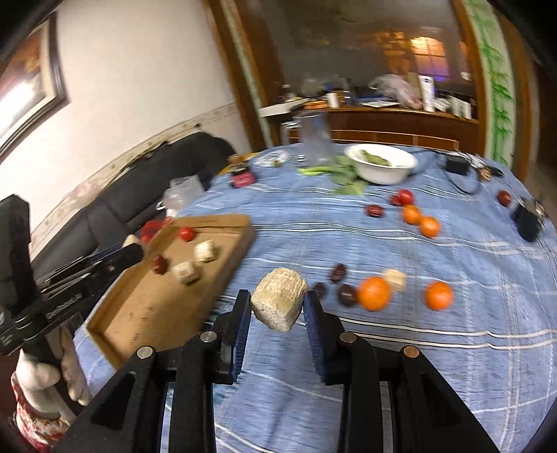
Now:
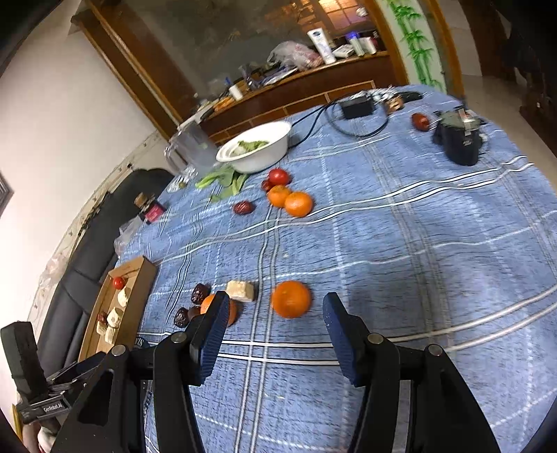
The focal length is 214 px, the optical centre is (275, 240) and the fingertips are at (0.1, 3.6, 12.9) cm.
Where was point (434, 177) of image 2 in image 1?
[513, 242]
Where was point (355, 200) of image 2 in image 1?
[466, 239]
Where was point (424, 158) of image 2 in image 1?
[506, 226]
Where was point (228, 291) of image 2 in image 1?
[388, 277]
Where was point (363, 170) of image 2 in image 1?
[469, 219]
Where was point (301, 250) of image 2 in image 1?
[435, 262]
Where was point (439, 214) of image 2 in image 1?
[515, 267]
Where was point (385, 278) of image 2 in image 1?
[489, 297]
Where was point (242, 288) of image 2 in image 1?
[402, 278]
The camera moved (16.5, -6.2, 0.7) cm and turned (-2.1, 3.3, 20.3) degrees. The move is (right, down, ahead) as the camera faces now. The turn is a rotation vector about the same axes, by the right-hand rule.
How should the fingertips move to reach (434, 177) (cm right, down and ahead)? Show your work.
Match in image 1: (513, 242)
Lens distortion: too large to triangulate
Estimated depth ~ 19.0 cm
Right of the camera ~ 18.6 cm
Down from the camera ~ -7.4 cm
Offset = (right, down, depth) - fingertips = (18.6, -7.4, 19.0) - (0.1, 3.6, 12.9) = (18.5, -11.0, 6.1) cm
Between the fingers? no
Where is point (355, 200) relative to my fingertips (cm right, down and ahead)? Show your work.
Match in image 1: (466, 239)
Lens distortion: too large to triangulate
Estimated depth ~ 23.2 cm
Right of the camera ~ 9.3 cm
Down from the camera ~ -4.7 cm
Offset = (right, down, depth) - fingertips = (9.3, -4.7, 23.2) - (0.1, 3.6, 12.9) = (9.2, -8.3, 10.3) cm
Between the fingers? no
